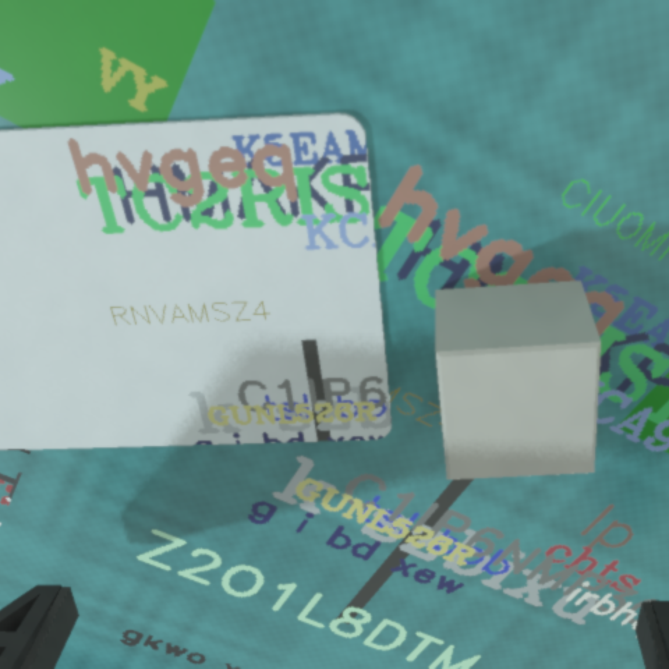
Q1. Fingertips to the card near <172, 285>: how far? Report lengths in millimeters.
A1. 64 mm.

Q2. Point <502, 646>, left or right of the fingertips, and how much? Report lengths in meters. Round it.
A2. Right: 0.03 m.

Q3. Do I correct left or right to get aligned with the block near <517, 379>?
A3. Right.

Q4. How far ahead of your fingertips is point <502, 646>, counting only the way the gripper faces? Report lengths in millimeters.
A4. 12 mm.

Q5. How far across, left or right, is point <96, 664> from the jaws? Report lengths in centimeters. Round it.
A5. Left: 6 cm.

